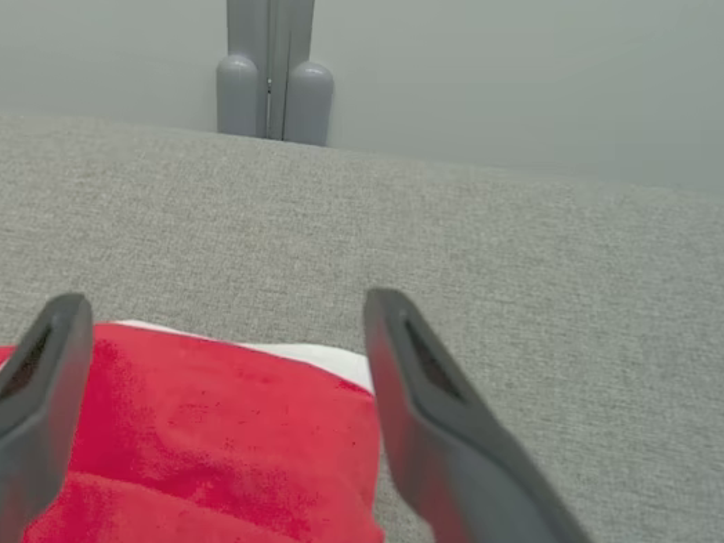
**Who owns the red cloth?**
Can't tell from the photo.

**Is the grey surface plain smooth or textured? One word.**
Textured

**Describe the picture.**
A gripper's two dark fingers are positioned around a red cloth with some white cloth behind it, on a grey fabric-like surface by a pale wall or panel.

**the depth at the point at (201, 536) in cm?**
15.4 cm

